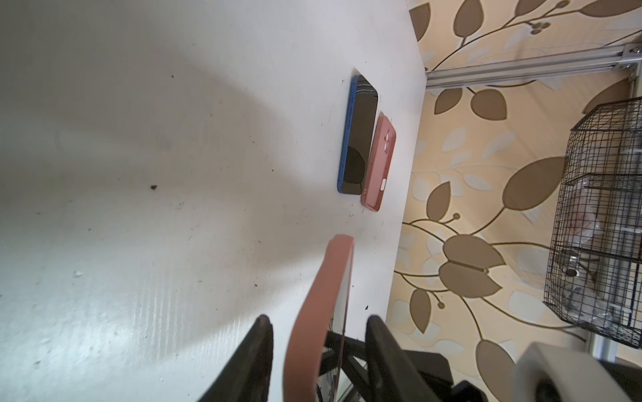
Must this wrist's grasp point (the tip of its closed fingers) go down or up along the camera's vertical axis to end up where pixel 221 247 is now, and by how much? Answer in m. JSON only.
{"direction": "up", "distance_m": 0.019}

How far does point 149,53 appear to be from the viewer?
0.119 metres

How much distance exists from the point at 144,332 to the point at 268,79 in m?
0.185

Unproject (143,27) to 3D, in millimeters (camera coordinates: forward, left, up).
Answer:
(115, 92, 84)

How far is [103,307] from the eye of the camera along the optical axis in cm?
11.8

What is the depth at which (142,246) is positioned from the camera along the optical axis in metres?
0.128

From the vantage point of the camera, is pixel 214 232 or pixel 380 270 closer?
pixel 214 232

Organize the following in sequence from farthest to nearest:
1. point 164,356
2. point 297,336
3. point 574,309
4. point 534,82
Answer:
point 534,82 → point 574,309 → point 164,356 → point 297,336

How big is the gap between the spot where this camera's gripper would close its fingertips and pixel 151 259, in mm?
109

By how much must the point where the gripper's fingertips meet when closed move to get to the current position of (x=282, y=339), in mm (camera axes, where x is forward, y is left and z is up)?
(155, 42, -93)

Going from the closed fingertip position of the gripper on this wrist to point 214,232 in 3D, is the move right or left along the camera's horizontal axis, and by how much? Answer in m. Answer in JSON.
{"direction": "left", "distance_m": 0.076}

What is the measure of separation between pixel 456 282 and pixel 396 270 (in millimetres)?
158

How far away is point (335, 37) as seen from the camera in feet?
0.826

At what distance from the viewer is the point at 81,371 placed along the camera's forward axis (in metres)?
0.115

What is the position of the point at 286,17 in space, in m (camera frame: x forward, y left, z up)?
(0.191, 0.029, 0.147)

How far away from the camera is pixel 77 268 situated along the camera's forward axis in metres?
0.108

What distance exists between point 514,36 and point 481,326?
633 mm

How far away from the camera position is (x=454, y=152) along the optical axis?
2.079 ft

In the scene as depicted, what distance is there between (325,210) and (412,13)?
0.465 m

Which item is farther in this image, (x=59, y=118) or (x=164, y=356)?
(x=164, y=356)

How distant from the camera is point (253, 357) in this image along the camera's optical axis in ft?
0.232

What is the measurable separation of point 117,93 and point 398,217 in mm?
568

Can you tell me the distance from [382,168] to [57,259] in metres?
0.403

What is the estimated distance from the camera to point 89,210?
0.356 ft

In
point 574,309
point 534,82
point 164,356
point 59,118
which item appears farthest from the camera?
point 534,82

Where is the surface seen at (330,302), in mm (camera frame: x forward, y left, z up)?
(76, -4, -32)
